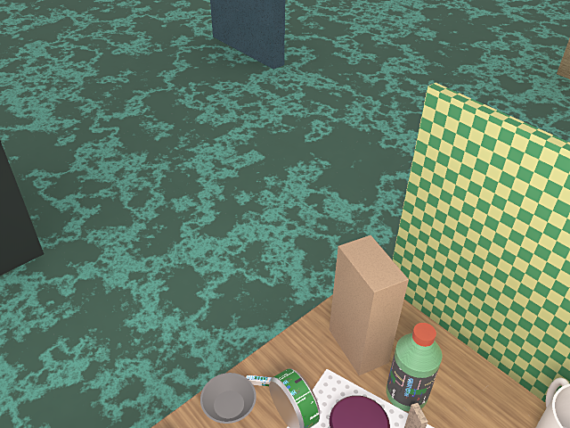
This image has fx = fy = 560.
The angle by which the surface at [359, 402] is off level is 0°.
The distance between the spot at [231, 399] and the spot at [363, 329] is 22.5 centimetres.
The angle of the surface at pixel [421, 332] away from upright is 89°.
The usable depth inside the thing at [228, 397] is 2.0 centimetres.
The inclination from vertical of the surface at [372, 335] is 0°.
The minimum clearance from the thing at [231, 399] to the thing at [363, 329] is 16.2 centimetres.
